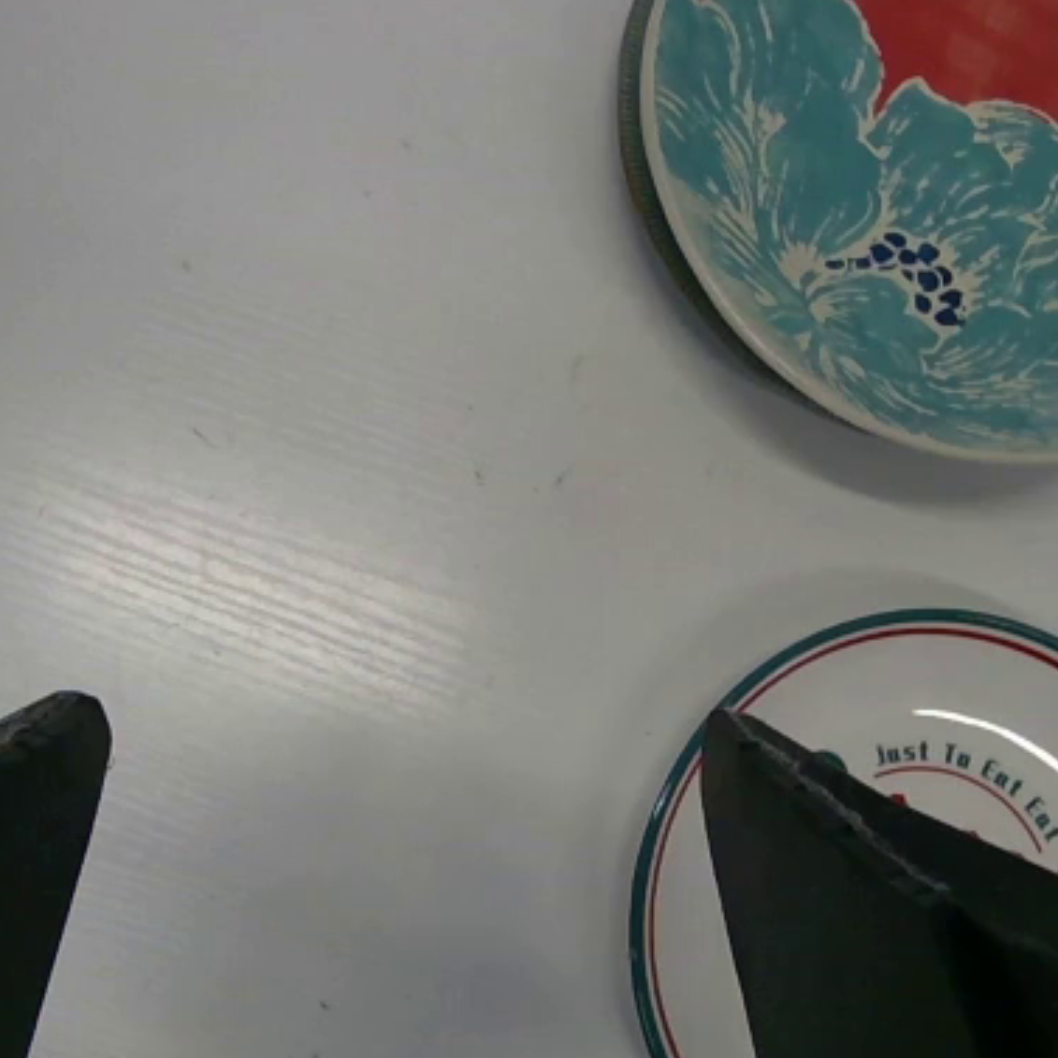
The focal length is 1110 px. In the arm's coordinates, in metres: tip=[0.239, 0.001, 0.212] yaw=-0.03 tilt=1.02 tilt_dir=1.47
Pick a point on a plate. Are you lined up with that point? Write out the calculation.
Plate: pixel (980, 166)
Going straight down, the gripper lands at: (351, 744)
Error right in the picture ≈ 0.195 m
Error up in the picture ≈ 0.184 m
Picture right, in the arm's axes = (cos(yaw), sin(yaw)) = (cos(-0.03), sin(-0.03)) = (1.000, -0.030)
Picture up, in the arm's axes = (-sin(yaw), cos(yaw)) = (0.030, 1.000)
Move = error right · picture right + error up · picture up = 0.195 · (1.000, -0.030) + 0.184 · (0.030, 1.000) = (0.201, 0.178) m
New position = tip + move = (0.239, 0.001) + (0.201, 0.178) = (0.440, 0.179) m
Distance to move = √(0.201² + 0.178²) = 0.268 m
Lined up (within 0.02 m)? 0.268 ≥ 0.02, so no
